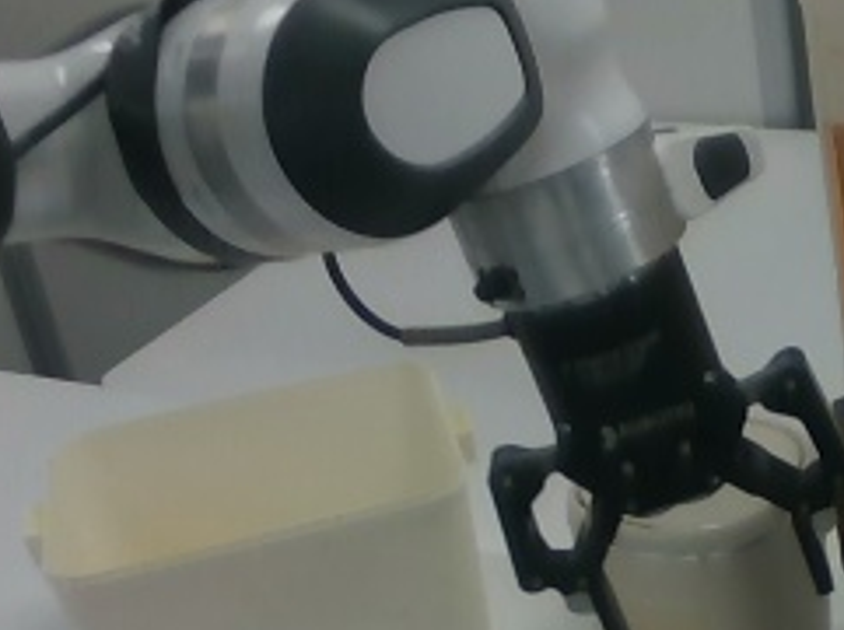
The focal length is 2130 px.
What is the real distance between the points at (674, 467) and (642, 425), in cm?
2.3
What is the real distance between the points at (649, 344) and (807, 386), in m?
0.07
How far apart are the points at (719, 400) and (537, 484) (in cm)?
8.5
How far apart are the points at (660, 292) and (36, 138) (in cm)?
23.5
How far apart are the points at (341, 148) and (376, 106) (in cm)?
1.8
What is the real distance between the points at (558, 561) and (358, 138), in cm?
24.5
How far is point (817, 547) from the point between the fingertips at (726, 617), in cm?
5.4
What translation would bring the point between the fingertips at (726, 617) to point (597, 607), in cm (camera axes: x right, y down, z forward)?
-5.5, -0.5, -1.8
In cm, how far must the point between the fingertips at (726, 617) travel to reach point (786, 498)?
6.7
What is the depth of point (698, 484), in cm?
88.3
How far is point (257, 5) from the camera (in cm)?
71.8
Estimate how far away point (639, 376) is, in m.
0.83
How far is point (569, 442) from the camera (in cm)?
87.2
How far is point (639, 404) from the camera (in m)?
0.84
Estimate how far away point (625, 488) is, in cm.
87.3
